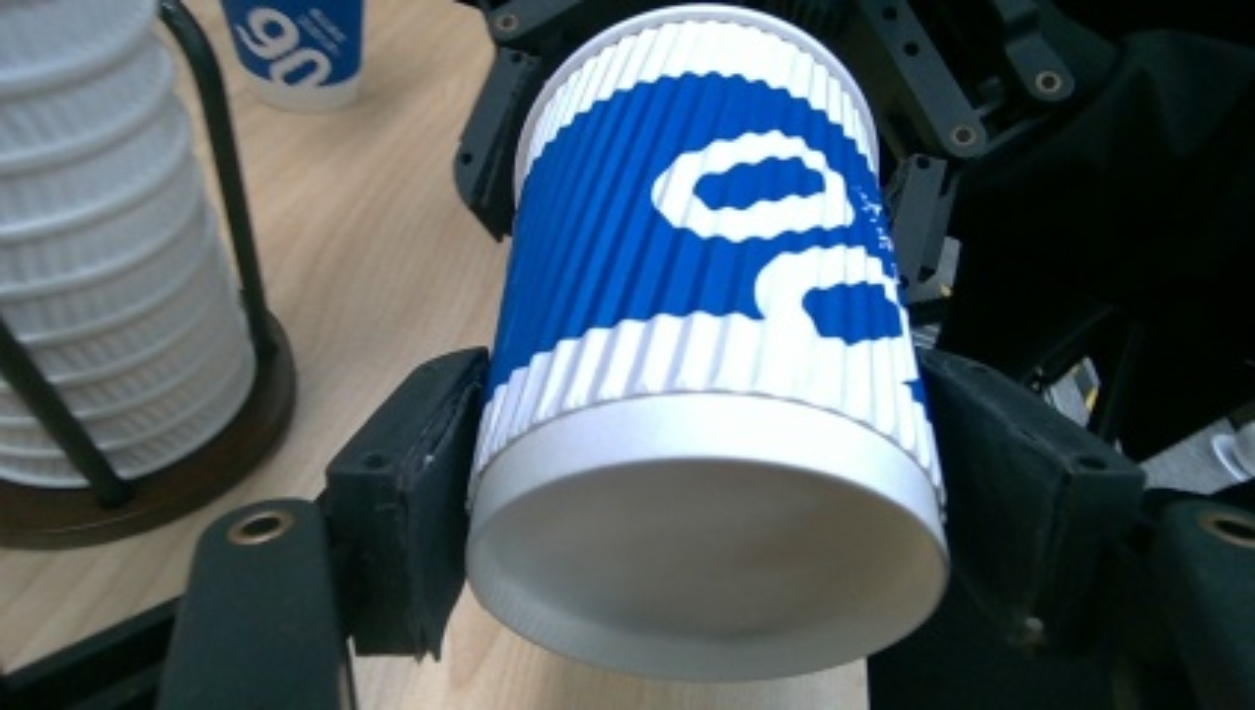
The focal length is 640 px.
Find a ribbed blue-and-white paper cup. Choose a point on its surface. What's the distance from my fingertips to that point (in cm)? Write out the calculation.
Where the fingertips would meet: at (683, 397), depth: about 11.4 cm
Ribbed blue-and-white paper cup: at (708, 542), depth: about 6.8 cm
Ahead = object depth - fingertip depth = 6.8 - 11.4 = -4.6 cm
Right of the fingertips: about -0.1 cm
Down from the fingertips: about 1.2 cm
Distance = sqrt(ahead^2 + right^2 + down^2) = sqrt((-4.6)^2 + (-0.1)^2 + 1.2^2) = 4.8 cm
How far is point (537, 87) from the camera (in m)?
0.15
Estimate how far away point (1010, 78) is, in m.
0.14
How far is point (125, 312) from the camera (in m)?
0.15
